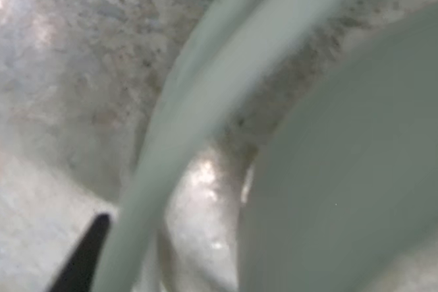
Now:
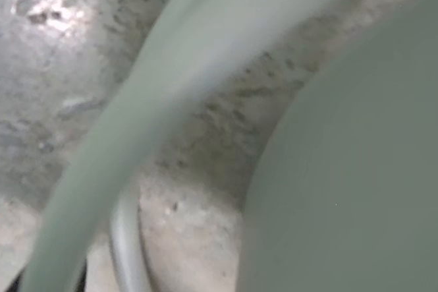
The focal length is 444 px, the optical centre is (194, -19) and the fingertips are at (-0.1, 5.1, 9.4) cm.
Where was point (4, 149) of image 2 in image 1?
[102, 19]
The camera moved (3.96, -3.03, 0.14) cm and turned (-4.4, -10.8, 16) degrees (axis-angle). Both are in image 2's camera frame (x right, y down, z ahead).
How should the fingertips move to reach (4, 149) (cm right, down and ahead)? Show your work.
Same point in image 1: (102, 19)
Lens distortion: small
With the camera's turn undone = (102, 19) rotated by (4.4, 10.8, -16) degrees = (195, -3)
Shift in x = 195 - 4 = 191 px
Pixels from centre = 195 - 194 = 1 px
Depth = (focal length × move right - pixels from centre × move ahead) / shift = (444 × 3.96 - 1 × 0.14) / 191 = (1758.24 - 0.14) / 191 = 1758.1 / 191 = 9.2 cm
Right of the camera ≈ -3.9 cm
Down from the camera ≈ 3.3 cm
From the fingertips = (right, down, depth) - fingertips = (-3.9, 3.3, 9.2) - (-0.1, 5.1, 9.4) = (-3.8, -1.8, -0.2) cm
Is that point where the fingertips would close? maybe
